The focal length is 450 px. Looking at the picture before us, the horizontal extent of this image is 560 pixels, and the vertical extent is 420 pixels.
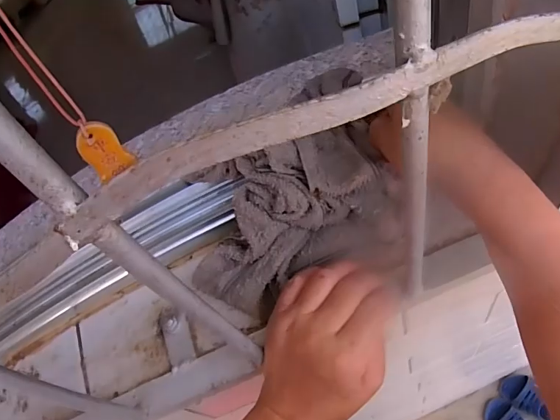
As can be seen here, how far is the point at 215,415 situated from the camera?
0.407 m

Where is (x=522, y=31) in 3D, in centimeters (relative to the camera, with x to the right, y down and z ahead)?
(7.7, -6.6, 13.2)

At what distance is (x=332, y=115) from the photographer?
141 mm

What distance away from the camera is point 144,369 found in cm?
34.8

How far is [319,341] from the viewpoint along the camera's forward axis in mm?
259

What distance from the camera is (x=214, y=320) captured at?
0.776 feet

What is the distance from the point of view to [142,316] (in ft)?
1.217

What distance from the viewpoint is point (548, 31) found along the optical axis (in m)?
0.134

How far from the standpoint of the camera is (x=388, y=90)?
0.138m

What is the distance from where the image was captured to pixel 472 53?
0.442 feet
